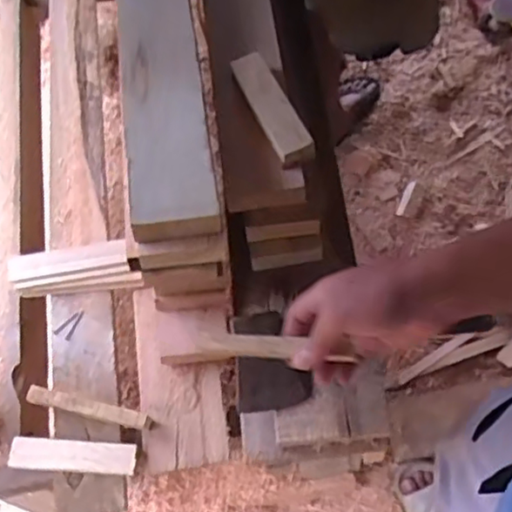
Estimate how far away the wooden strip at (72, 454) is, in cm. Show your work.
Endpoints: (8, 453), (136, 461)
Real span ≈ 13.7 cm
Span in the image = sqrt((136 - 8)^2 + (461 - 453)^2) = 128 px
Focal length ≈ 640 px
Depth = focal length * real span / span in the image = 640 * 13.7 / 128 = 68.5 cm
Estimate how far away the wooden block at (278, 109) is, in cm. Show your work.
Endpoints: (242, 57), (304, 162)
Real span ≈ 12.2 cm
Span in the image = sqrt((304 - 242)^2 + (162 - 57)^2) = 122 px
Depth = focal length * real span / span in the image = 640 * 12.2 / 122 = 64.0 cm
